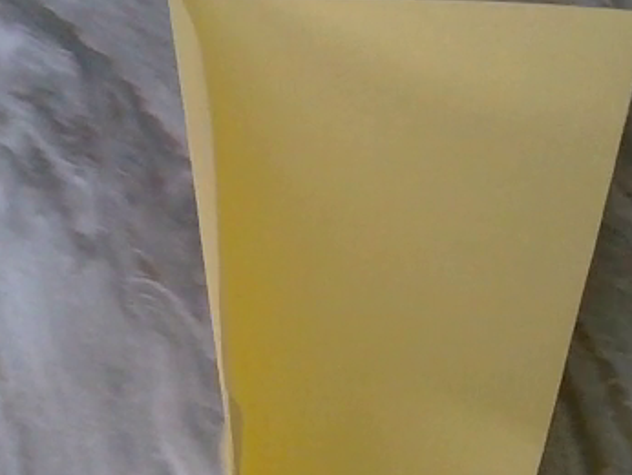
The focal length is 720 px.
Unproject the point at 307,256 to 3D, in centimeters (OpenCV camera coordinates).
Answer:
(-0.2, 0.4, 14.4)

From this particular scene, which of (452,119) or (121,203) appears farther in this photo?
(121,203)

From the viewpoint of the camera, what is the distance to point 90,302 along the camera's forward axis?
23.5 cm

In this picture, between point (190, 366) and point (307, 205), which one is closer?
point (307, 205)

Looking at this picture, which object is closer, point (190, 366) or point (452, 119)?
point (452, 119)

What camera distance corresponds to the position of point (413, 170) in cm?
13.3

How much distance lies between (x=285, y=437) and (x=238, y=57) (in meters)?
0.079

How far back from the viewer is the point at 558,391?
0.136m

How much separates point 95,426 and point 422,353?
0.141 metres

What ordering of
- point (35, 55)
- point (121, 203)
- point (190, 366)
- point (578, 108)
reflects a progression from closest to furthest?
point (578, 108) → point (190, 366) → point (121, 203) → point (35, 55)

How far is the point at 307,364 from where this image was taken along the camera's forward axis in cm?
14.4

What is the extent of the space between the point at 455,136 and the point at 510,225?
1.8cm

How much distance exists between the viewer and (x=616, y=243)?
132 mm

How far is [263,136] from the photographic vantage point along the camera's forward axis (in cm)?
14.7

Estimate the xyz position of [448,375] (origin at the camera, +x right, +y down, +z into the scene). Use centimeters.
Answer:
(2.3, 2.5, 13.1)

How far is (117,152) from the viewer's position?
8.99 inches

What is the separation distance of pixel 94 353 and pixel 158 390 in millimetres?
36

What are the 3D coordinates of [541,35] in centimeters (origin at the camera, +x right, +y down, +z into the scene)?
(3.7, -3.4, 12.6)

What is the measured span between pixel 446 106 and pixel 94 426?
0.539 feet

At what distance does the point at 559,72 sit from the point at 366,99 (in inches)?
1.32

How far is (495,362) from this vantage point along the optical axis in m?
0.128

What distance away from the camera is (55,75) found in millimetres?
255

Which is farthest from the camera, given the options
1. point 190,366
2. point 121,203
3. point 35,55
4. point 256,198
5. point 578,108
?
point 35,55
